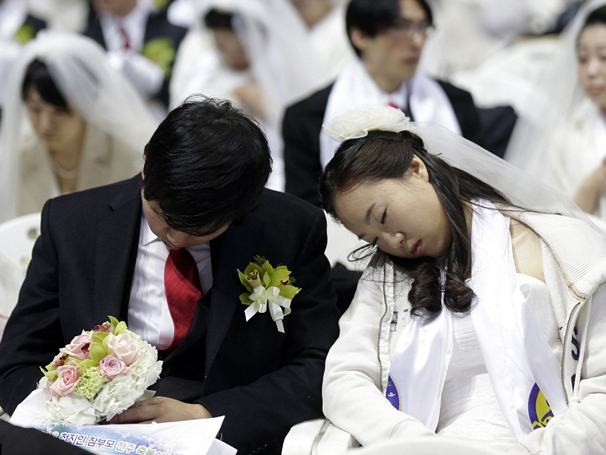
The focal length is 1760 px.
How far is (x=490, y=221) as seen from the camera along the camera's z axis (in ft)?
16.5

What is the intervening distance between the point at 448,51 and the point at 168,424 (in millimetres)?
8290

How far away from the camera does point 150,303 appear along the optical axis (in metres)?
5.11

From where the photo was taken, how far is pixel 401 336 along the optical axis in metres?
4.99

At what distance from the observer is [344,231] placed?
20.6 ft

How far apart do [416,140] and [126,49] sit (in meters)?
7.50

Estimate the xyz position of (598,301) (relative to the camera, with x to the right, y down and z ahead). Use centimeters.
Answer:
(78, 19, 461)

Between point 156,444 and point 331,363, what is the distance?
0.73 metres

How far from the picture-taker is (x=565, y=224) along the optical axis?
4936 millimetres

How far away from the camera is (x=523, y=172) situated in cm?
532

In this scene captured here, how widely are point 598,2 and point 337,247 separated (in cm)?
240

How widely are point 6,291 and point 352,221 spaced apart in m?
1.66

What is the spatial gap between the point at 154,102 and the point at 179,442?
7.59 metres

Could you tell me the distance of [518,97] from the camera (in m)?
10.3

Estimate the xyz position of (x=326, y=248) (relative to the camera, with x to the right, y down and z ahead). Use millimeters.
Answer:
(78, 69, 5816)

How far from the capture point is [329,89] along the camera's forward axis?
866 centimetres

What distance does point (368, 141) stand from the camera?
5092 mm

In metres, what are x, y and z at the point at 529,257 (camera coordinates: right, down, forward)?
(0.65, 0.08, 5.02)
